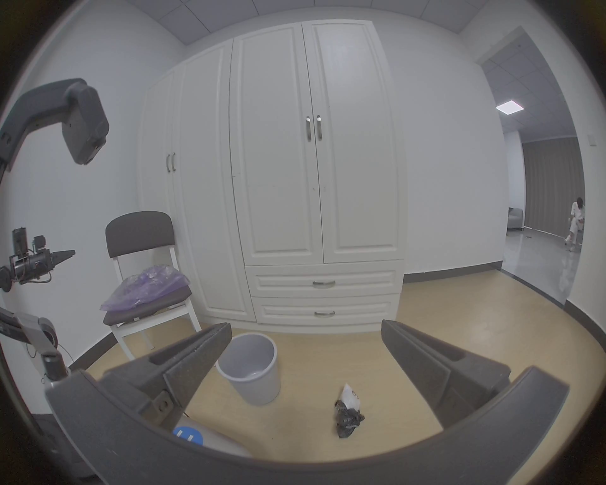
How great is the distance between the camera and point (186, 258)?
849 mm

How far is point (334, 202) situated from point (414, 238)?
0.971m

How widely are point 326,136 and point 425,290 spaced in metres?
1.377

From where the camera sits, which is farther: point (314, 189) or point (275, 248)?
point (275, 248)

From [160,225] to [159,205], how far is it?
0.580ft

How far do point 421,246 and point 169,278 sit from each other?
1729 millimetres

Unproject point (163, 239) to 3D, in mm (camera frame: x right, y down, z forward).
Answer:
(-764, -20, 731)

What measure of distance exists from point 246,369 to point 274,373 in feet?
0.699

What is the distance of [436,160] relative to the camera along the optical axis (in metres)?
1.023

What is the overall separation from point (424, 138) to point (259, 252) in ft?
4.948

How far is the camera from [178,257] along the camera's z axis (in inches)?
33.71

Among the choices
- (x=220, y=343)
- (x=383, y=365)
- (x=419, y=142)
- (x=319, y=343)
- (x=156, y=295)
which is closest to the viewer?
(x=220, y=343)

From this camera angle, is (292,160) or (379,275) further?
(379,275)

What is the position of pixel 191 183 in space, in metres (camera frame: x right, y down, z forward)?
(-0.586, -0.311, 0.730)

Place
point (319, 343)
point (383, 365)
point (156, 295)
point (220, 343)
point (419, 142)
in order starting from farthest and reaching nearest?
point (419, 142), point (319, 343), point (383, 365), point (156, 295), point (220, 343)

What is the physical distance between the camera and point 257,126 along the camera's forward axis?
628 mm

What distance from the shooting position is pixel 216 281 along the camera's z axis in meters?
0.861

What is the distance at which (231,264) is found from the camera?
0.818m

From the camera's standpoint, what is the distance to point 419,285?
1.240 metres

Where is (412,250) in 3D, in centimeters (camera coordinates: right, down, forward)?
(94.2, 6.6, 124.2)

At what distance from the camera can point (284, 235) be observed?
746 mm

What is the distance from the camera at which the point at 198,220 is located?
77.7cm

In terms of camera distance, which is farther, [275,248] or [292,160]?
[275,248]
